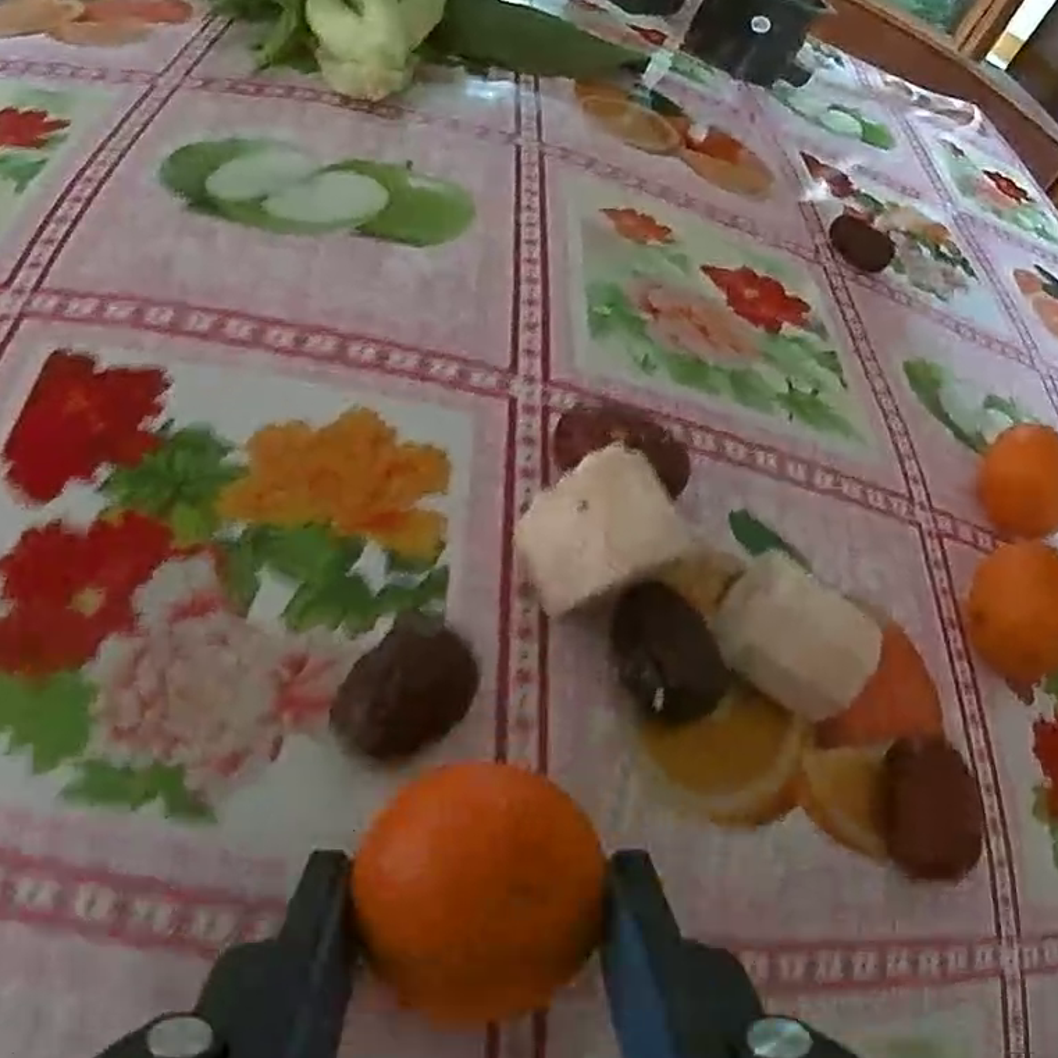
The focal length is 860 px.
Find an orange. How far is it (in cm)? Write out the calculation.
Location: (474, 879)
Edges: (352, 893), (602, 893)
Apparent size = 602 - 352 = 250 px
Actual size ≈ 3.2 cm
Distance from the camera = focal length · actual size / apparent size = 860 · 3.2 / 250 = 11.0 cm
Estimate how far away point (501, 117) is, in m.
0.252
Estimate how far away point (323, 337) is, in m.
0.178
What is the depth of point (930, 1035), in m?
0.144
